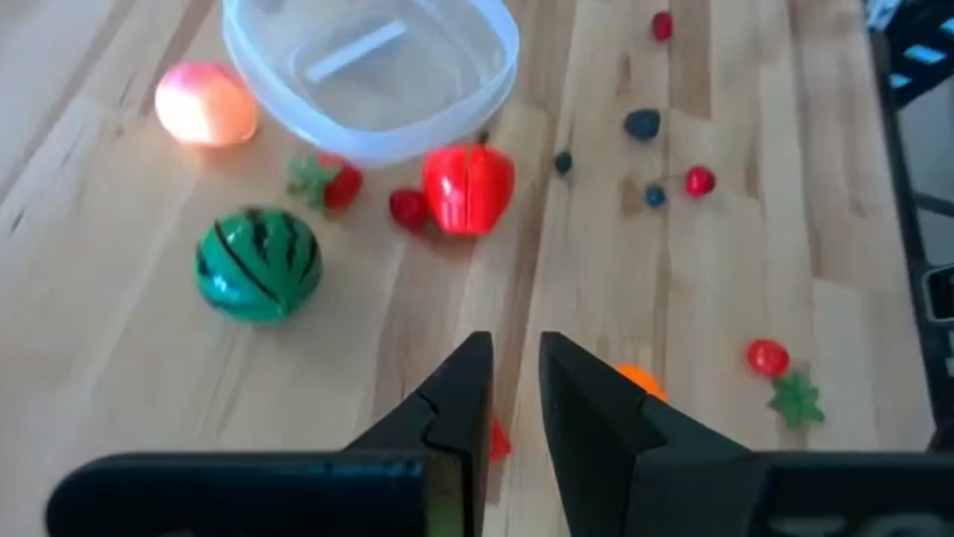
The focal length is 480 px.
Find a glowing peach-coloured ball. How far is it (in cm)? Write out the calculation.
Location: (206, 109)
Endpoints: (206, 63), (206, 145)
Apparent size = 145 - 63 = 82 px
Actual size ~ 4.6 cm
Distance from the camera = focal length * actual size / apparent size = 480 * 4.6 / 82 = 26.9 cm
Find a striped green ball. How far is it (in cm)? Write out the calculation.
Location: (257, 252)
Endpoints: (258, 208), (258, 321)
Apparent size = 321 - 208 = 113 px
Actual size ~ 5.7 cm
Distance from the camera = focal length * actual size / apparent size = 480 * 5.7 / 113 = 24.2 cm
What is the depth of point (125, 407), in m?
0.246
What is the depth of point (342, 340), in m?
0.281
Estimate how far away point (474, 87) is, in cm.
36.6
